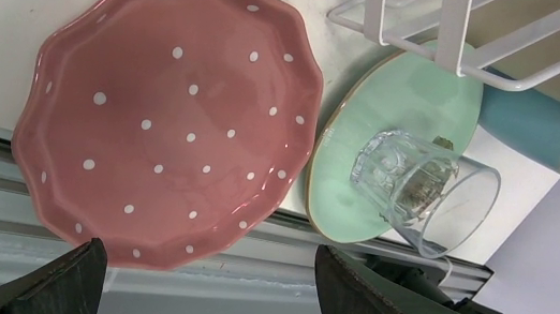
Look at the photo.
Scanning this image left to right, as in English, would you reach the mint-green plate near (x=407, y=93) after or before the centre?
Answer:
After
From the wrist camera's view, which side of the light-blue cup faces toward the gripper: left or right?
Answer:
Left
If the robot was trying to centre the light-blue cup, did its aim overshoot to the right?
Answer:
No
